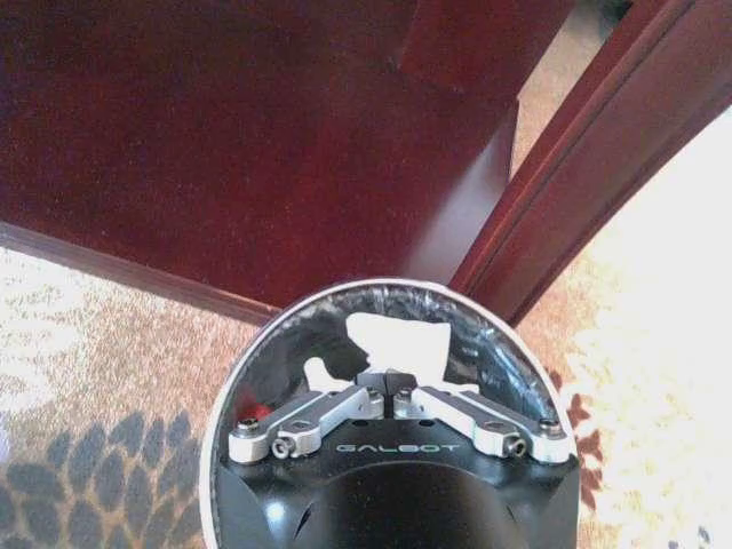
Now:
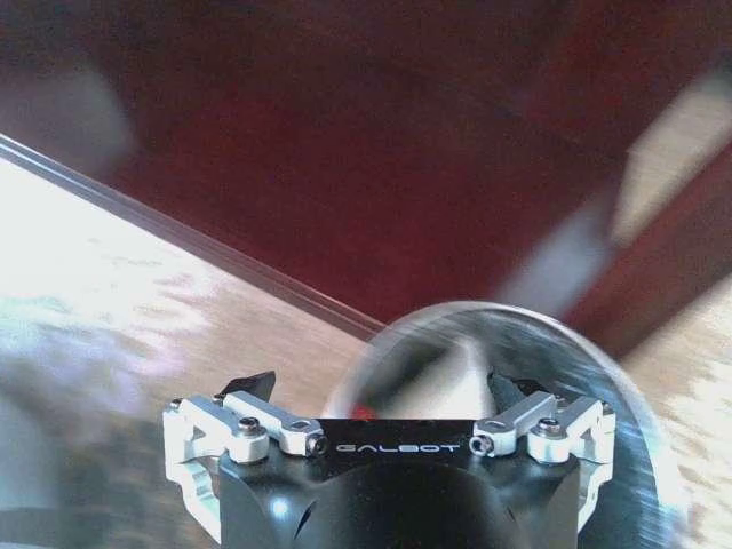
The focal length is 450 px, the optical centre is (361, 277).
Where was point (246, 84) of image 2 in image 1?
[89, 59]
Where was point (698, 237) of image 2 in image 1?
[568, 178]
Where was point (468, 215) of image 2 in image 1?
[359, 180]
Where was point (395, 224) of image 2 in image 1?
[282, 200]
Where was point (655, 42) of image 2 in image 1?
out of view
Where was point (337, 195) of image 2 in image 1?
[214, 176]
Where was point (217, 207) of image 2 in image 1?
[73, 208]
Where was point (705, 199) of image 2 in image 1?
[568, 138]
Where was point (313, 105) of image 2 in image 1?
[174, 78]
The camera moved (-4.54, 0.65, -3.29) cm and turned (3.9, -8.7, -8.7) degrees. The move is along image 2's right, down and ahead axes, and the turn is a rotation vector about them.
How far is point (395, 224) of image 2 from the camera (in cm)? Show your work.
Match in image 1: (282, 200)
Lens distortion: small
With the camera's turn undone = (282, 200) rotated by (-3.9, 8.7, 8.7) degrees = (361, 226)
Shift in x = 361 − 395 = -34 px
Pixels from centre = 361 − 361 = 0 px
Depth = (focal length × move right − pixels from centre × move ahead) ÷ shift = (450 × (-4.54) − 0 × (-3.29)) ÷ (-34) = (-2043 − 0) ÷ (-34) = -2043 ÷ (-34) = 60.1 cm
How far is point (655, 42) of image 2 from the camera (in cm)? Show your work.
Match in image 1: out of view, so can't triangulate
Estimated depth ≈ 56.7 cm
